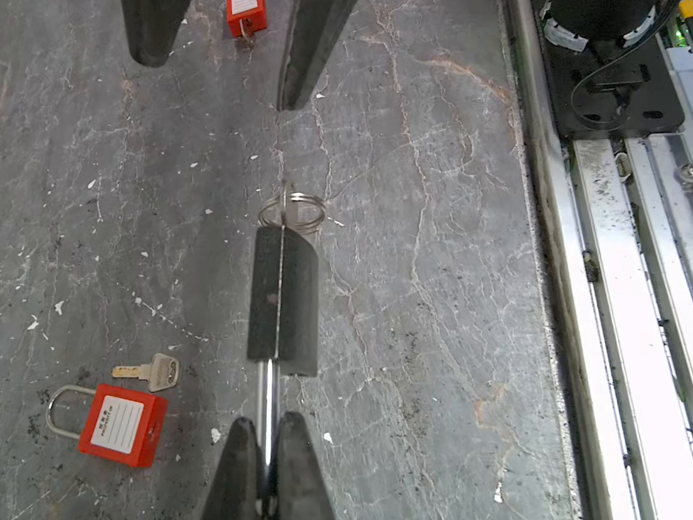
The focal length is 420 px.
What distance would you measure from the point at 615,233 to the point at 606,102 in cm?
8.8

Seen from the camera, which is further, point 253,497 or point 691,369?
point 691,369

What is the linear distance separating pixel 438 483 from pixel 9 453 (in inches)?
11.27

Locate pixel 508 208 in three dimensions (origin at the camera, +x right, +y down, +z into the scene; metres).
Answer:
(0.106, -0.035, 0.310)

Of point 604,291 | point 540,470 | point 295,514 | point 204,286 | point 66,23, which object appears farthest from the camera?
point 66,23

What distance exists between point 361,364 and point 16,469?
0.812 ft

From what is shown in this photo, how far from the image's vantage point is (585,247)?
30.3cm

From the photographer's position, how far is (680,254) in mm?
290

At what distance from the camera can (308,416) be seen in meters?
0.273

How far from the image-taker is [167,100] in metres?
0.386

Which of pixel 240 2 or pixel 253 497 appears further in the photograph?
pixel 240 2

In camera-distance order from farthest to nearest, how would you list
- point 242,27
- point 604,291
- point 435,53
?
1. point 242,27
2. point 435,53
3. point 604,291

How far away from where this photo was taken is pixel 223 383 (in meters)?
0.283

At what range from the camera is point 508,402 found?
0.268 m

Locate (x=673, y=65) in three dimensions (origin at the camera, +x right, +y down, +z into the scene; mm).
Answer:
(226, -131, 334)

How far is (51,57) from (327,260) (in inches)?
17.12

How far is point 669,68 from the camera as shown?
1.096 feet

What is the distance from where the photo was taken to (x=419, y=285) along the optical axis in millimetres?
296

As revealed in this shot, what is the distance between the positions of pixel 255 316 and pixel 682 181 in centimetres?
31.5

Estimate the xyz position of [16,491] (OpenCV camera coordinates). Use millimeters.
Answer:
(-225, 147, 269)

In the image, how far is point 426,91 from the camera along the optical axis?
0.354 meters

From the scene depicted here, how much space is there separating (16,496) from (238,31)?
1.343ft

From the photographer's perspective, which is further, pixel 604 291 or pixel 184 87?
pixel 184 87
